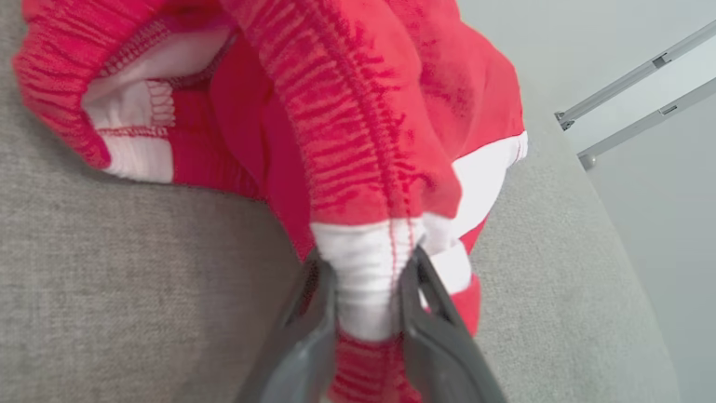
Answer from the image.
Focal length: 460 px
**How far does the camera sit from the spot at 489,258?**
10.5 inches

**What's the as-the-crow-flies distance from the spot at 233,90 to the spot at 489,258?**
7.3 inches

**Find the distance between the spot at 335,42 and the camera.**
3.3 inches

